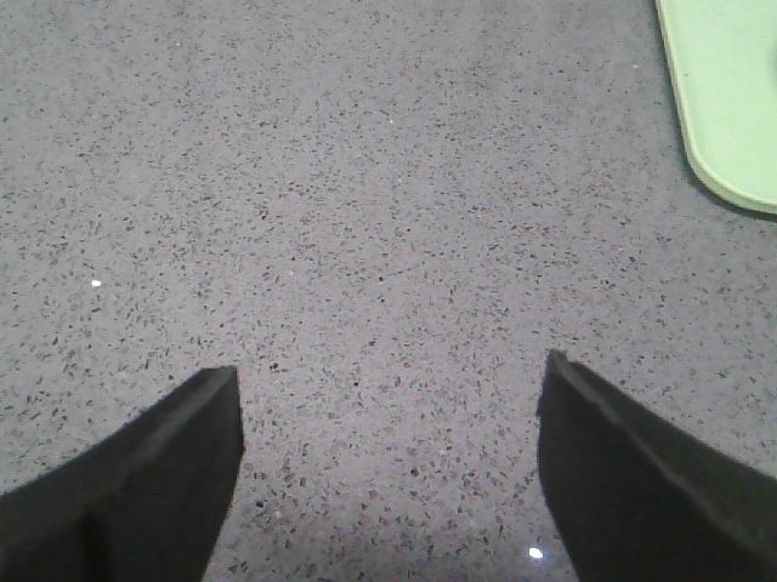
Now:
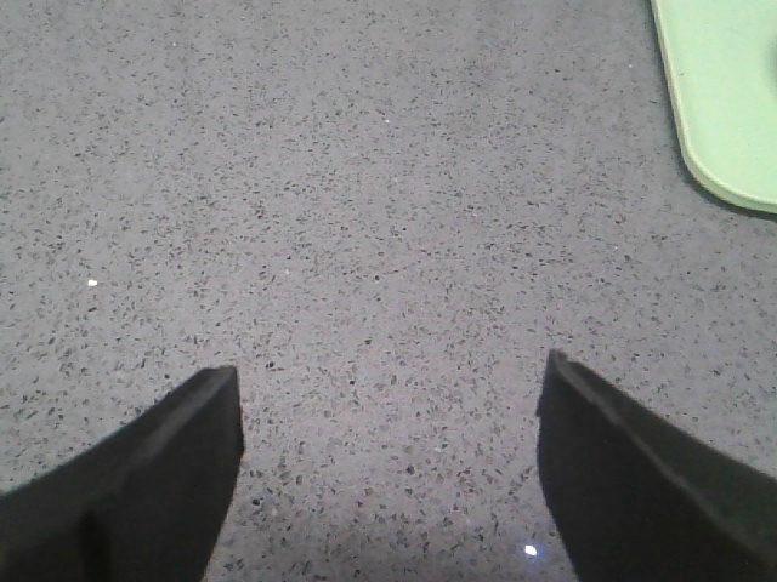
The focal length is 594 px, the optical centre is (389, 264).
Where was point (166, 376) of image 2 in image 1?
[170, 377]
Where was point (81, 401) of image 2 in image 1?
[85, 402]
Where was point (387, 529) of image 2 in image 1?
[392, 531]
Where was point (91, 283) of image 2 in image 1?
[95, 283]
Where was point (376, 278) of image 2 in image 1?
[380, 279]
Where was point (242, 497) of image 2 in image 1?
[246, 499]
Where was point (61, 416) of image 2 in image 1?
[64, 417]
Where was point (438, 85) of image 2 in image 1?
[442, 85]
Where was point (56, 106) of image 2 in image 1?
[60, 105]
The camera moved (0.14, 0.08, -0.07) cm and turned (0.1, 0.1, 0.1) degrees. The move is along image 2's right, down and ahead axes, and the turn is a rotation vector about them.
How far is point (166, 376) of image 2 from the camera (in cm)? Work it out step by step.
Match in image 1: (170, 377)
Lens distortion: small
With the camera's turn undone = (170, 377) rotated by (-0.1, -0.1, -0.1) degrees = (169, 379)
Disparity in x = 169 - 166 = 3 px, too small to triangulate
Estimated depth ≈ 22.9 cm
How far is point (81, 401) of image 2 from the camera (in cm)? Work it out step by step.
Match in image 1: (85, 402)
Lens distortion: small
With the camera's turn undone = (85, 402) rotated by (-0.1, -0.1, -0.1) degrees = (84, 404)
Disparity in x = 84 - 81 = 3 px, too small to triangulate
Estimated depth ≈ 22.1 cm
